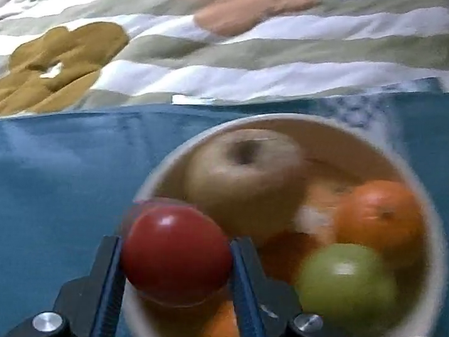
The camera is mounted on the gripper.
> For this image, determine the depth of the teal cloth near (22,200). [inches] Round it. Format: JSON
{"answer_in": 12}
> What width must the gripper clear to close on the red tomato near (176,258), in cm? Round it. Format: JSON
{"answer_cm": 3}
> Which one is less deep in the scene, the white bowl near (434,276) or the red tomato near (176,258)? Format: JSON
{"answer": "red tomato"}
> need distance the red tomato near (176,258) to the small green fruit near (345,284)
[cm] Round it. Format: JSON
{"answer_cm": 10}
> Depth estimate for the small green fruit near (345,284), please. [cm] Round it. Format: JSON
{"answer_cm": 16}
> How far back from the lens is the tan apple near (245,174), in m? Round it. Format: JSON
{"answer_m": 0.21}
